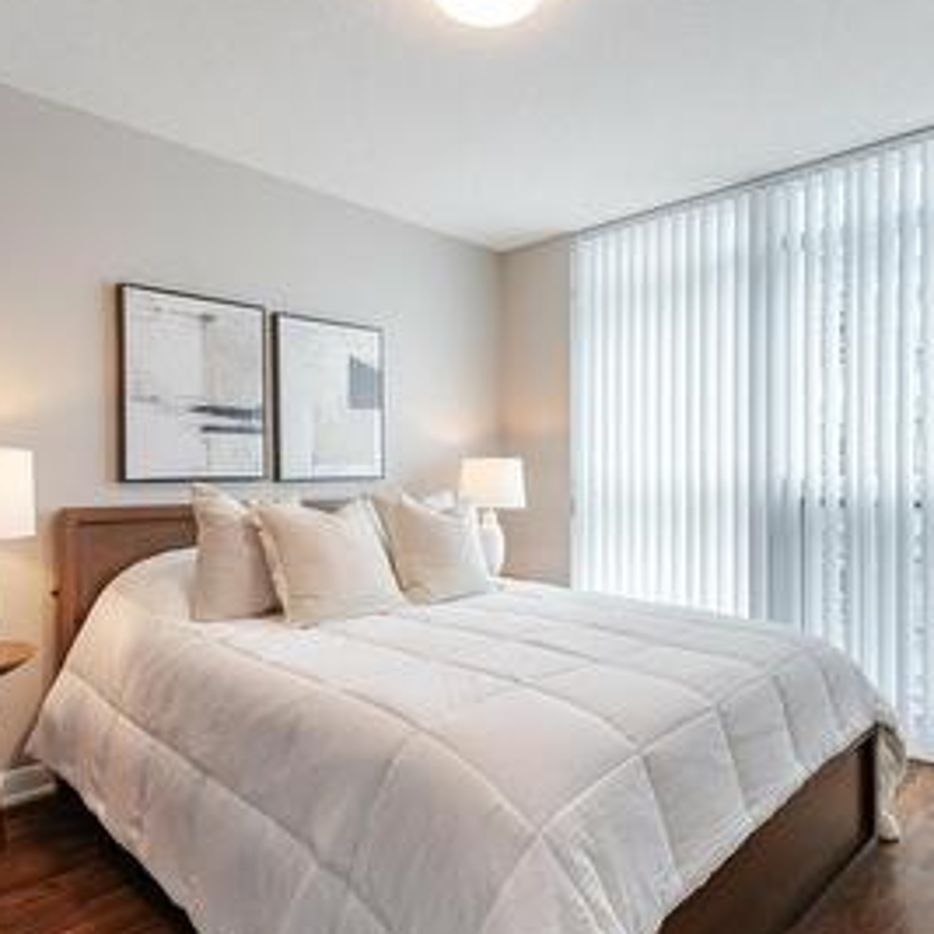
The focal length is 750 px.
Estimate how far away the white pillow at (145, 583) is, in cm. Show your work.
Opposite edges: (105, 589), (192, 589)
True span ≈ 29.7 cm
Apparent span = 192 - 105 = 87 px
Distance from the camera = focal length * true span / apparent span = 750 * 29.7 / 87 = 256.0 cm
